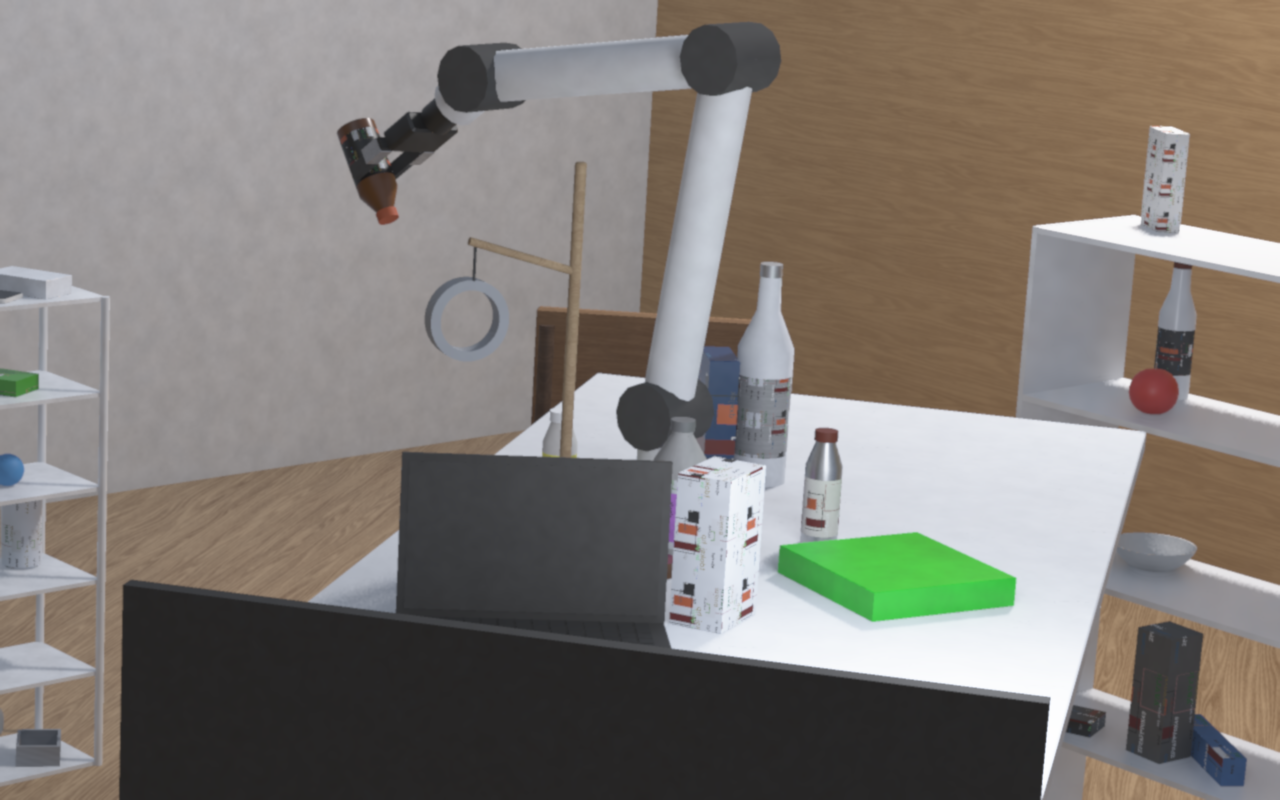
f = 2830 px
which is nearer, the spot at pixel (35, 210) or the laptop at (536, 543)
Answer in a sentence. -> Comparing the spot at pixel (35, 210) with the laptop at (536, 543), the nearer to the camera is the laptop at (536, 543).
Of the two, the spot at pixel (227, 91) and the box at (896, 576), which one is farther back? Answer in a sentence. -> Of the spot at pixel (227, 91) and the box at (896, 576), the one with the larger depth is the spot at pixel (227, 91).
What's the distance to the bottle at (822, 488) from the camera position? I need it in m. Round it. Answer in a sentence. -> The bottle at (822, 488) appears at a camera distance of 3.5 m.
